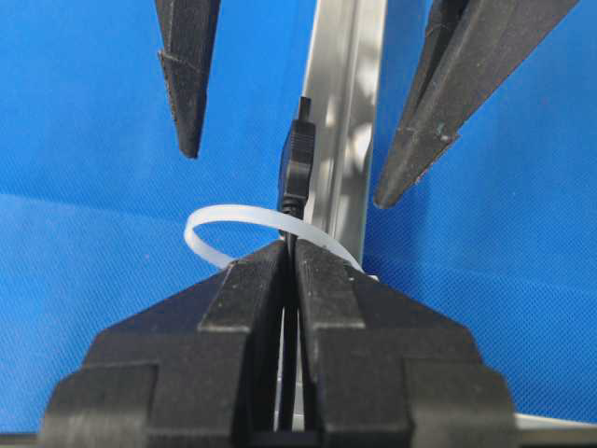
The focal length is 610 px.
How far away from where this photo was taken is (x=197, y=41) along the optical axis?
122mm

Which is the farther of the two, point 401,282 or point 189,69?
point 401,282

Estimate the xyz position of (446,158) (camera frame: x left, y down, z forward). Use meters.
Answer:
(-0.065, -0.032, 0.259)

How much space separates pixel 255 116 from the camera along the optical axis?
26.2 cm

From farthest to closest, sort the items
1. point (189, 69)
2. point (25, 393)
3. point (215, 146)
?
point (215, 146), point (25, 393), point (189, 69)

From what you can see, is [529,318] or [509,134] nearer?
[529,318]

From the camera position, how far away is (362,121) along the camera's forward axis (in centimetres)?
23.2

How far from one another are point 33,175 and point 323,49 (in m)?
0.128

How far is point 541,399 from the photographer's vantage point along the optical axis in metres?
0.218

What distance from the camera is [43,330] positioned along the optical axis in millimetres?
219

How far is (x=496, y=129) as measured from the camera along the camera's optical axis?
0.267 metres

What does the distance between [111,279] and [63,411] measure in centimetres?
16.6

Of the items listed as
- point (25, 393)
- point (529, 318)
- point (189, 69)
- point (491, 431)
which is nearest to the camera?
point (491, 431)

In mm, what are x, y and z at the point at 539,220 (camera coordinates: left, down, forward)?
(-100, -5, 249)

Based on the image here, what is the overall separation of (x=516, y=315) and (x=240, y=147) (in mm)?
129

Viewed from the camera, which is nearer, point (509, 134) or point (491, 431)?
point (491, 431)

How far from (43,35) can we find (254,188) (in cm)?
12.3

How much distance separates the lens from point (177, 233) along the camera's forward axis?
0.779 ft

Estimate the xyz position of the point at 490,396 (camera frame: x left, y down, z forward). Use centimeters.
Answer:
(-2.3, 1.9, 7.1)

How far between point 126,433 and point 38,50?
0.814ft

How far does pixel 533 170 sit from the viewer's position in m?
0.259

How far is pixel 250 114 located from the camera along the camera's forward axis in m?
0.262

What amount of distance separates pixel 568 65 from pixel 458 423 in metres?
0.261
